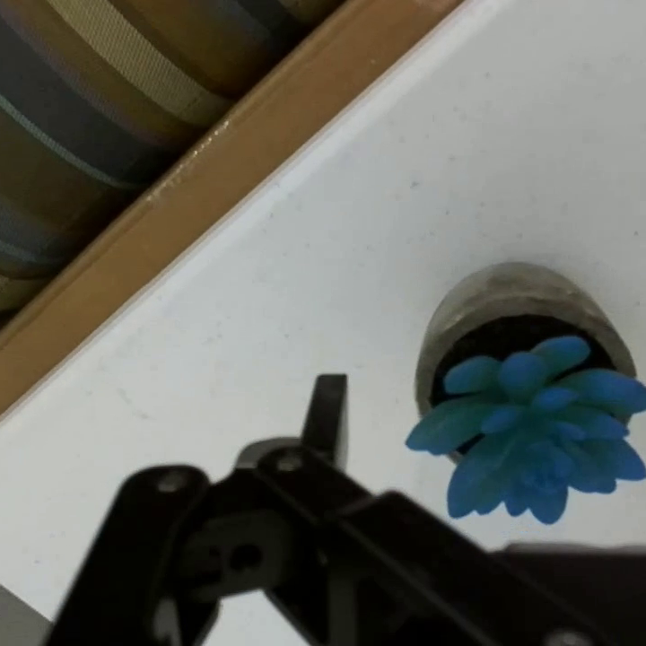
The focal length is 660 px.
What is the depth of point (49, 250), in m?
0.306
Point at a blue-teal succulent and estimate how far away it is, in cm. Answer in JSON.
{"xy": [547, 411], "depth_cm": 15.9}
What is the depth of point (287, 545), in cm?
11.3
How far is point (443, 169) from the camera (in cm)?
21.4
